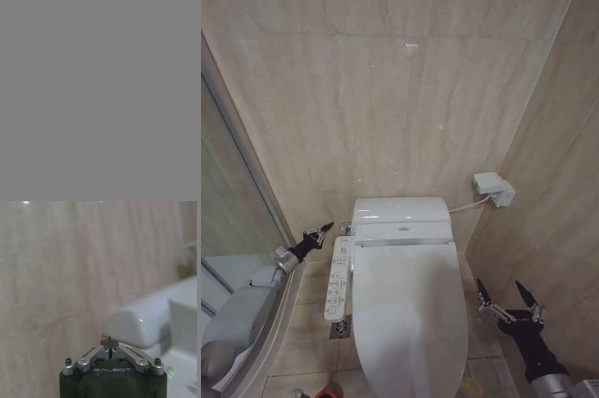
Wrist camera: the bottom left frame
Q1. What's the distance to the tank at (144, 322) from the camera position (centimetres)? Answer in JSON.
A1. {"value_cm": 28.1}

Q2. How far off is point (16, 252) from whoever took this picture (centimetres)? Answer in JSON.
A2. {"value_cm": 31.6}

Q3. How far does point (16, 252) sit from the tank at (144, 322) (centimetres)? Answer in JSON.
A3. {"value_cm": 31.2}

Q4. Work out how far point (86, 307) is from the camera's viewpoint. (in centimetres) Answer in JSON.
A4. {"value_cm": 39.0}

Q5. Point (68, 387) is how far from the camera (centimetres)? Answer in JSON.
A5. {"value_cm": 11.5}

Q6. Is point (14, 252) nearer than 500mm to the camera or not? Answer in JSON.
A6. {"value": true}

